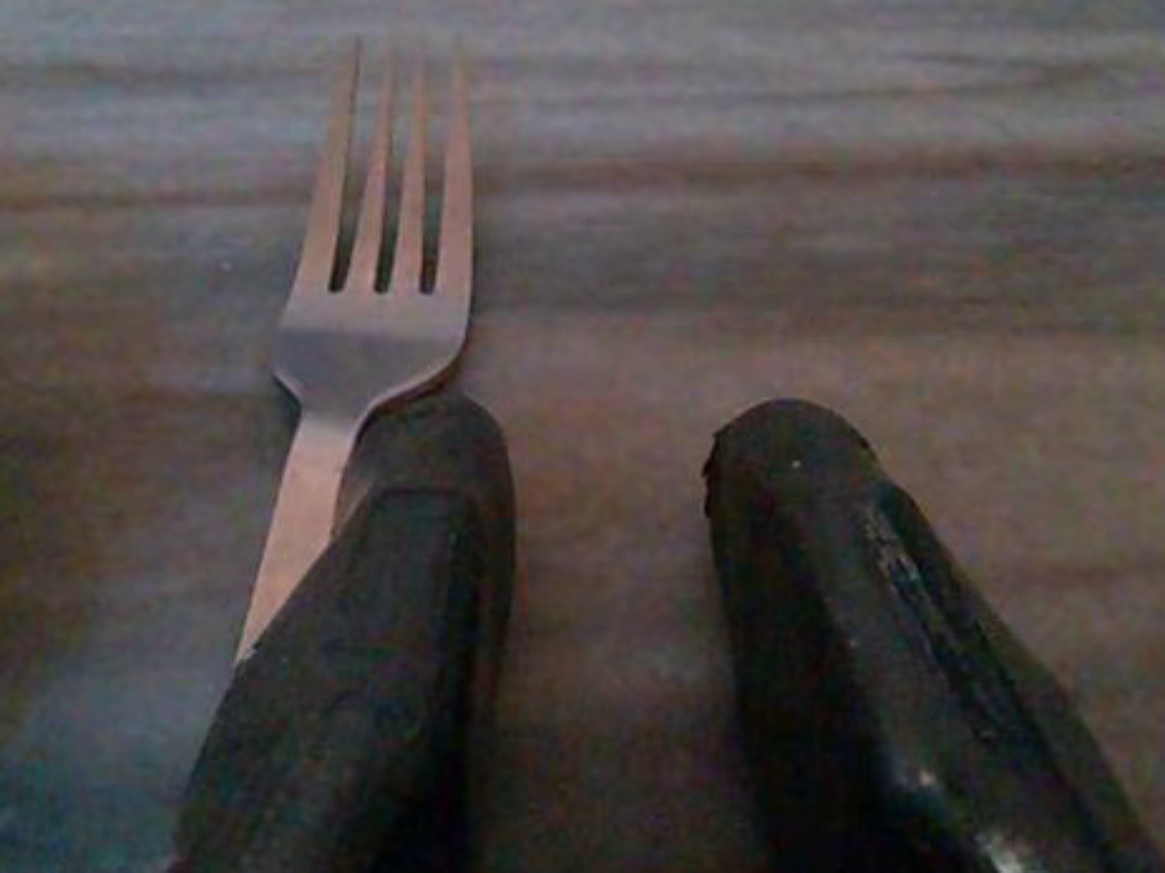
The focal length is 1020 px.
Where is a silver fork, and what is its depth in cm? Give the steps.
Position in the image: (363, 345)
Edges: (275, 339), (438, 380)
Span in the image = sqrt((438 - 275)**2 + (380 - 339)**2) = 168 px
Real span ~ 2.1 cm
Distance from the camera = focal length * real span / span in the image = 1020 * 2.1 / 168 = 12.8 cm
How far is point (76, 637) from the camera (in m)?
0.098
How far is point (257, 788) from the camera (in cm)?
5.7
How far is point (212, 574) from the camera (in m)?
0.104
